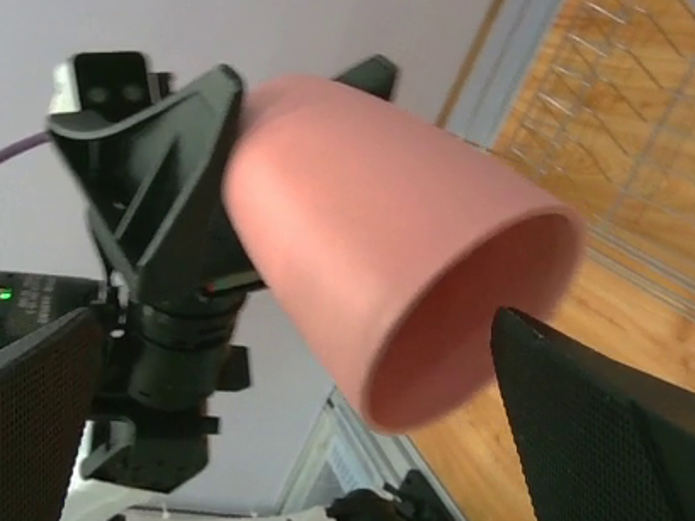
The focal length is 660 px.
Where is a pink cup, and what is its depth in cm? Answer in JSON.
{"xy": [389, 235], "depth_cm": 16.2}
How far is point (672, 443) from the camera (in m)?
0.077
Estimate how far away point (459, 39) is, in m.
0.789
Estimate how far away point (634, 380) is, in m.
0.095
